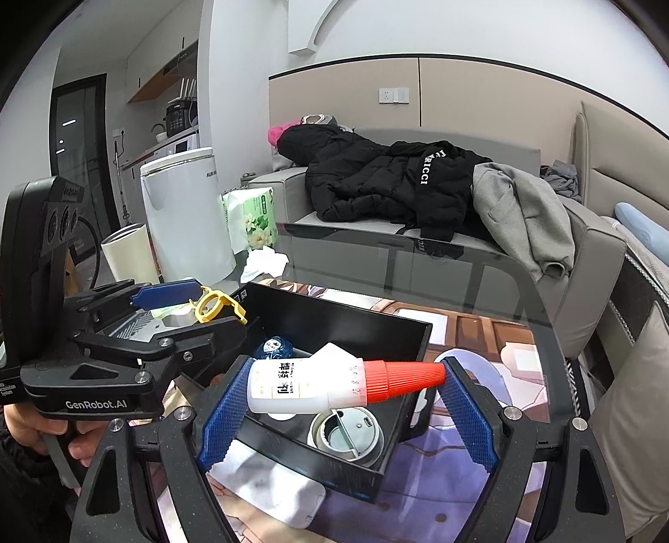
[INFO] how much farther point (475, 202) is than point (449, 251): 21.1 centimetres
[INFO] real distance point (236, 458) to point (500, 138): 151.7 centimetres
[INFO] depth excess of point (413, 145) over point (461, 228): 16.0 centimetres
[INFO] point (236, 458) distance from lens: 14.9 centimetres
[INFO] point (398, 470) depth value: 14.3 centimetres
